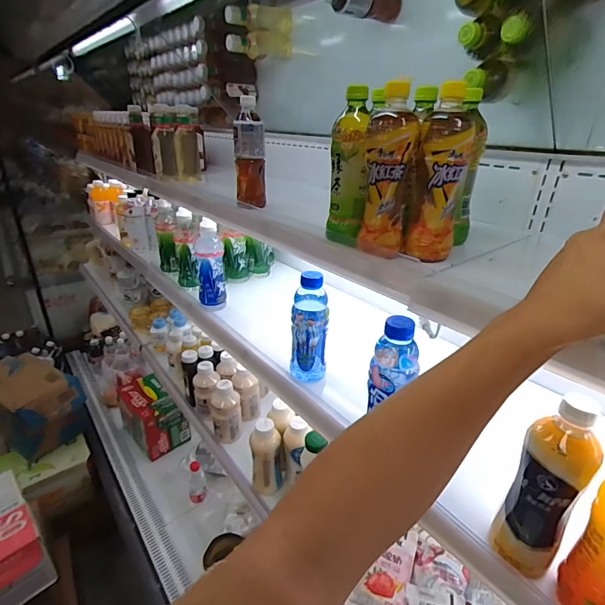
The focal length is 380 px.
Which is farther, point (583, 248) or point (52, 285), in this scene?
point (52, 285)

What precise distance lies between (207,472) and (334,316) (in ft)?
2.34

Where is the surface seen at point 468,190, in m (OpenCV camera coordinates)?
(0.248, -0.168, 0.565)

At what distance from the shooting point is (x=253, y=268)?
1152mm

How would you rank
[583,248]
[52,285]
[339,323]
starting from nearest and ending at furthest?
[583,248]
[339,323]
[52,285]

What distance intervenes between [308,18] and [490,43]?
2.378ft

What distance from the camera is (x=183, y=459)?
1362 mm

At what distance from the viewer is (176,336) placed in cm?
112.1

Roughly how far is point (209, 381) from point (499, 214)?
75.5 centimetres

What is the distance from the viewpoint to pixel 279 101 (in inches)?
47.63

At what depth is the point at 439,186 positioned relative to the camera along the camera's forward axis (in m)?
0.48

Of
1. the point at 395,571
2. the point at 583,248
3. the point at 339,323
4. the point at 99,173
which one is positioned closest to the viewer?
the point at 583,248

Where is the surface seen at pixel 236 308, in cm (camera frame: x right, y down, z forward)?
(-20.2, 2.0, 116.0)

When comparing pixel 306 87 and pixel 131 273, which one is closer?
pixel 306 87

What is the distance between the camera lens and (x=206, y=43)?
122.5 centimetres

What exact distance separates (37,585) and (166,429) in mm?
532

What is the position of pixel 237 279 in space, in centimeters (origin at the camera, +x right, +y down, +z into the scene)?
(-19.5, -6.8, 112.7)

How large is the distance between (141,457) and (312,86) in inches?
55.57

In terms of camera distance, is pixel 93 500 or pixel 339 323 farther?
pixel 93 500

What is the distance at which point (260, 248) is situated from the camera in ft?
3.75

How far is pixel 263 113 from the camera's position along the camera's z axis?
1.22 m

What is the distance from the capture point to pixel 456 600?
597mm

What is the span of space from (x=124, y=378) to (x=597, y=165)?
1.69 metres
